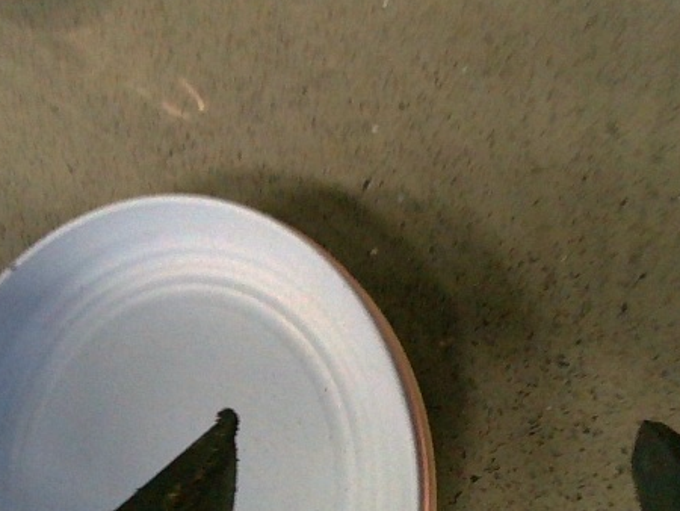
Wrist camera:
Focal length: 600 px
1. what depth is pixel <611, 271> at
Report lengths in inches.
8.5
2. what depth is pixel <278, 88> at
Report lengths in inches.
11.4
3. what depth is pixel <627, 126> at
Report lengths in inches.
9.1
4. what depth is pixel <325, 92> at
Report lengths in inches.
11.1
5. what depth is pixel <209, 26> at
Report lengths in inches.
12.3
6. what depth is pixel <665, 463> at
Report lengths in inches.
3.3
